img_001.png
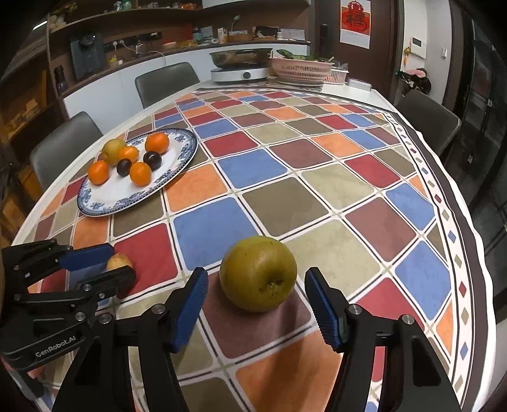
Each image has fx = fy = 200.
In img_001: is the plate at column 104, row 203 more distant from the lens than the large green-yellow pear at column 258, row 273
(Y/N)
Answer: Y.
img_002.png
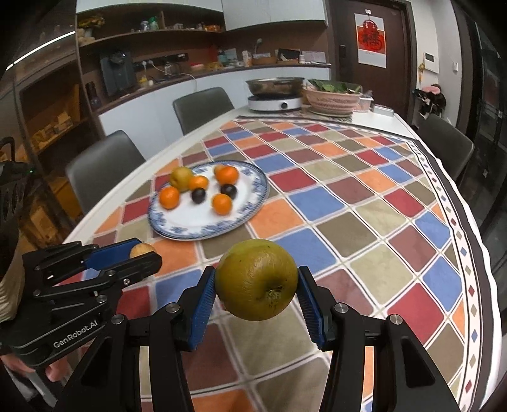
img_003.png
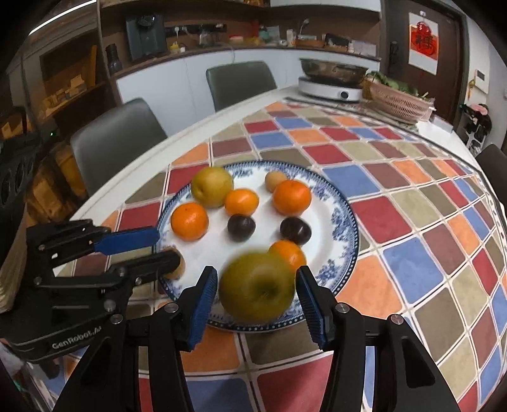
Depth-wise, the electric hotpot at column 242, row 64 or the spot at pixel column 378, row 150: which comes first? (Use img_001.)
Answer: The spot at pixel column 378, row 150.
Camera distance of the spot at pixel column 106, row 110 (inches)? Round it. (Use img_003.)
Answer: 28in.
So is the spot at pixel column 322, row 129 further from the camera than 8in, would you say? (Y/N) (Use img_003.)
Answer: Y.
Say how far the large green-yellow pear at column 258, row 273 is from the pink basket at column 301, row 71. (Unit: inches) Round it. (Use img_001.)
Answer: 27in.
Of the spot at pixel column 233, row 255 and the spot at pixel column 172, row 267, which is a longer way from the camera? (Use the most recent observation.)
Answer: The spot at pixel column 233, row 255.
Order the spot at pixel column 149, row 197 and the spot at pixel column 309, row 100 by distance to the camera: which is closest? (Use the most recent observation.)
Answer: The spot at pixel column 149, row 197.
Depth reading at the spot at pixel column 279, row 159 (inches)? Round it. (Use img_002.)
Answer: 16in.
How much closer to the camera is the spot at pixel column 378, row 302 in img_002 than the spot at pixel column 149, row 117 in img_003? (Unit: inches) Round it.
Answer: 18in.
